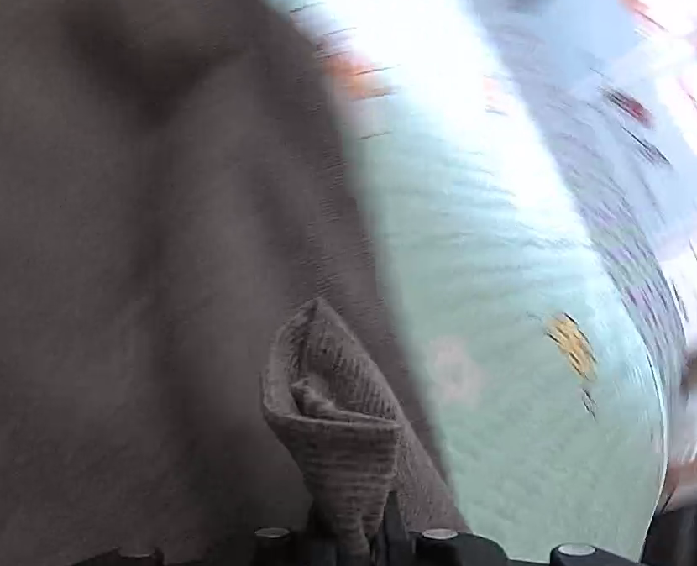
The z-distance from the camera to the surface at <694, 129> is 2.131 metres.
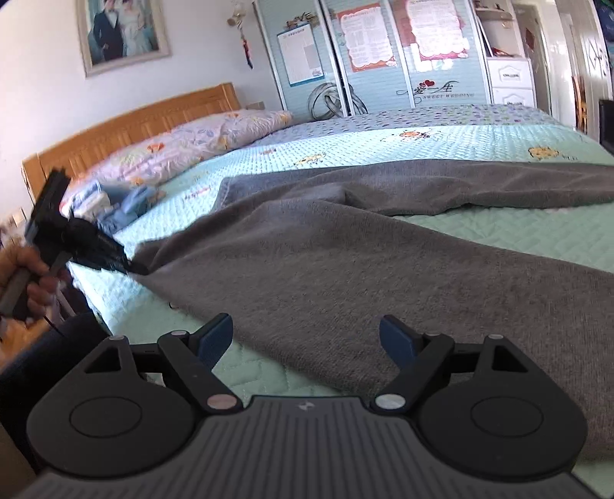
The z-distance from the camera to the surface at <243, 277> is 0.287 metres.
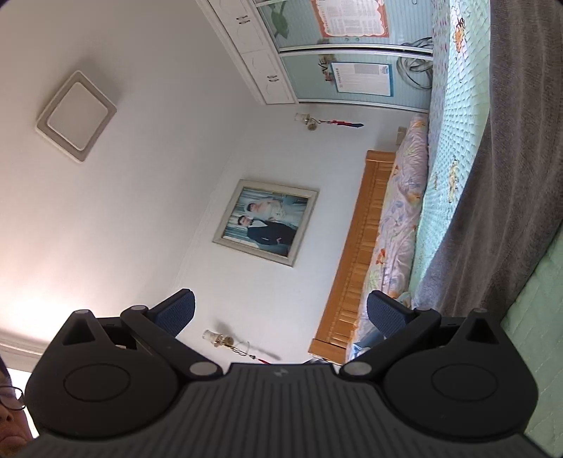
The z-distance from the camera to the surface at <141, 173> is 1.901 metres.
